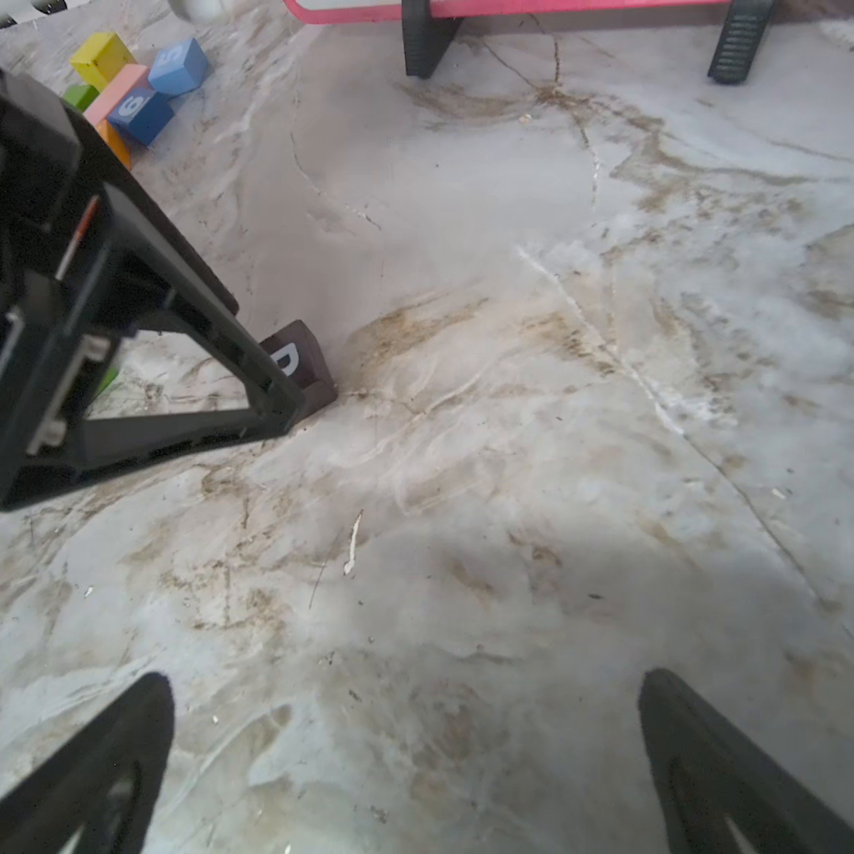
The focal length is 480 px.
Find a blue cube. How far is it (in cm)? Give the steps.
Location: (178, 72)
Opposite edges: (148, 80), (207, 59)
Apparent span = sqrt((207 - 148)**2 + (80 - 59)**2) = 63 px
Real span ~ 4.0 cm
Depth = focal length * real span / apparent span = 480 * 4.0 / 63 = 30.5 cm
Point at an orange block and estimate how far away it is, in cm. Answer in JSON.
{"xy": [130, 78], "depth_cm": 32.5}
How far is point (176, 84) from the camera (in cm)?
31.6
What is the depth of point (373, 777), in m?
0.128
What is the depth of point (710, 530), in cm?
12.5
